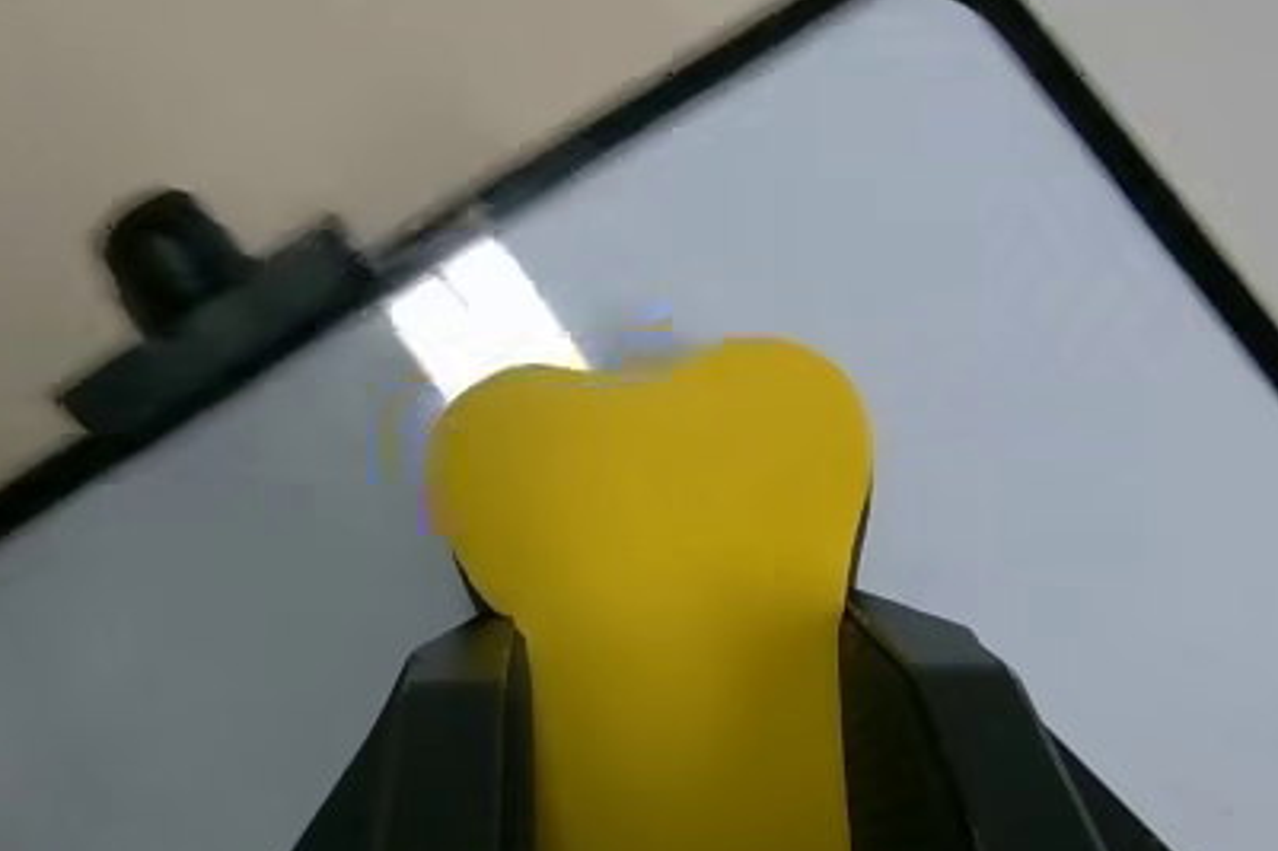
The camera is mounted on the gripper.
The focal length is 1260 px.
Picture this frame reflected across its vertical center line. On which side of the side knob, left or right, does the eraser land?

Left

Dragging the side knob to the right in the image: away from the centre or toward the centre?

Toward the centre

